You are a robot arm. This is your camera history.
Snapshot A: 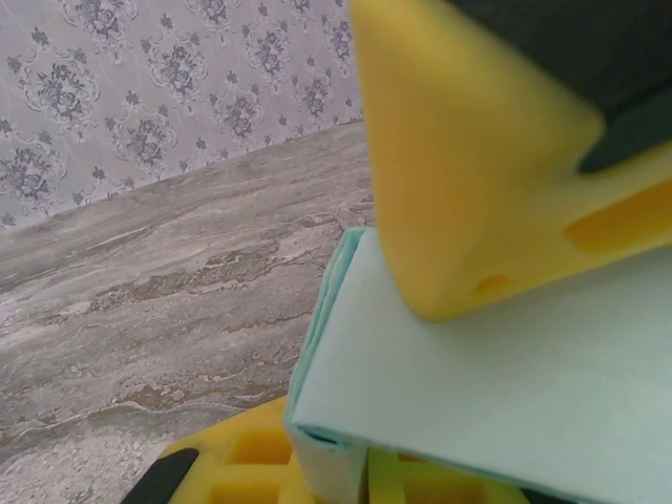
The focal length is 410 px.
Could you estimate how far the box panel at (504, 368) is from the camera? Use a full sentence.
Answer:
The box panel at (504, 368) sits 4.9 centimetres from the camera.
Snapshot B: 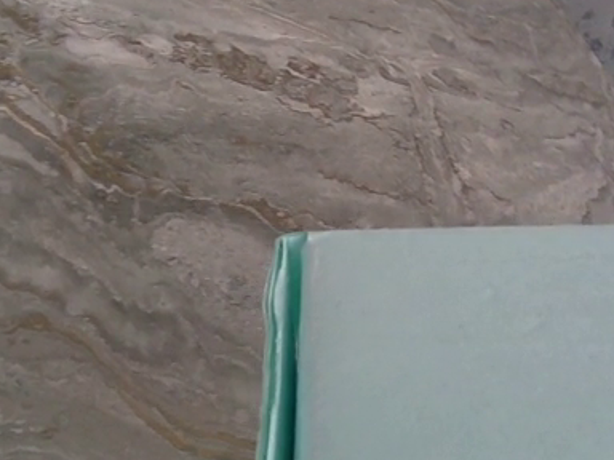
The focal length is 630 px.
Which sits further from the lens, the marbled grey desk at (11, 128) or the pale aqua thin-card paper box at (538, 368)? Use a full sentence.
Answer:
Checking the pale aqua thin-card paper box at (538, 368) against the marbled grey desk at (11, 128), the farther from the camera turns out to be the marbled grey desk.
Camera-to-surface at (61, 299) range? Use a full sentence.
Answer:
The z-distance from the camera to the surface at (61, 299) is 22.4 centimetres.
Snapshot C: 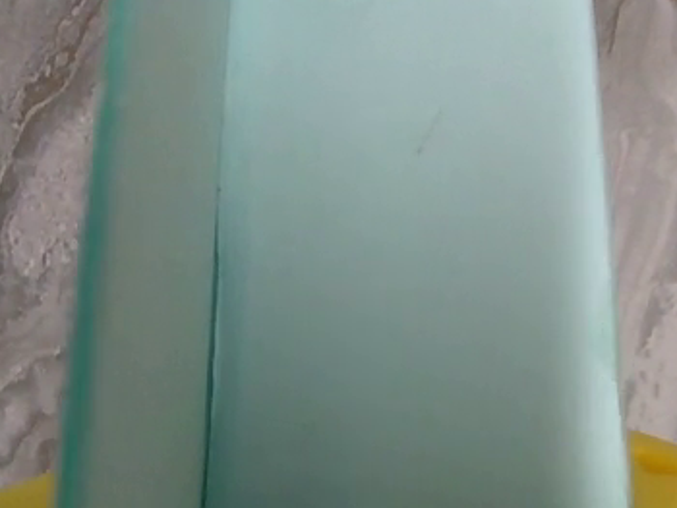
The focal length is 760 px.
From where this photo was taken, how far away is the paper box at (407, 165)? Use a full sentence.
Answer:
The paper box at (407, 165) has a depth from the camera of 6.5 centimetres.
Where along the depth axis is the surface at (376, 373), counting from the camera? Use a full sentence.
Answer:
Looking through the camera, the surface at (376, 373) is about 6.2 centimetres away.
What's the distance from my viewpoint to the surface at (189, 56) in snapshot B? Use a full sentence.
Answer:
The z-distance from the camera to the surface at (189, 56) in snapshot B is 32.7 centimetres.
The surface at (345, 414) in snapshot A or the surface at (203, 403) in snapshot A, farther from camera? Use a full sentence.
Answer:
Of the surface at (345, 414) in snapshot A and the surface at (203, 403) in snapshot A, the one farther from the camera is the surface at (203, 403) in snapshot A.
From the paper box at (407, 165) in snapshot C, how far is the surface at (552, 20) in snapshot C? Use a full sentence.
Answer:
The surface at (552, 20) in snapshot C lies at a distance from the paper box at (407, 165) in snapshot C of about 2.0 centimetres.
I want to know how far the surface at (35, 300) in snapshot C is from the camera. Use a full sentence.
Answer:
Relative to the camera, the surface at (35, 300) in snapshot C sits at a depth of 25.8 centimetres.
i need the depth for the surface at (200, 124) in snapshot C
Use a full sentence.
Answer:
The surface at (200, 124) in snapshot C appears at a camera distance of 6.4 centimetres.
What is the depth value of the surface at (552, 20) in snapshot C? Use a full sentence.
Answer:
The scene depth at the surface at (552, 20) in snapshot C is 6.7 centimetres.
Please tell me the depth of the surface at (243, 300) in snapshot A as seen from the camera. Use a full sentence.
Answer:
Measured from the camera, the surface at (243, 300) in snapshot A is 23.4 centimetres away.
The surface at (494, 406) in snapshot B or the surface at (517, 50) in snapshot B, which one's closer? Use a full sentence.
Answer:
In the comparison between the surface at (517, 50) in snapshot B and the surface at (494, 406) in snapshot B, the closer to the camera is the surface at (494, 406) in snapshot B.
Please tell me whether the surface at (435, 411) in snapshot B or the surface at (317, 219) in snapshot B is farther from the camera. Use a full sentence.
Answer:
Between the surface at (435, 411) in snapshot B and the surface at (317, 219) in snapshot B, the object deeper in the scene is the surface at (317, 219) in snapshot B.
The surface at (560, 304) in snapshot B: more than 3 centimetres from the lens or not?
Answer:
yep
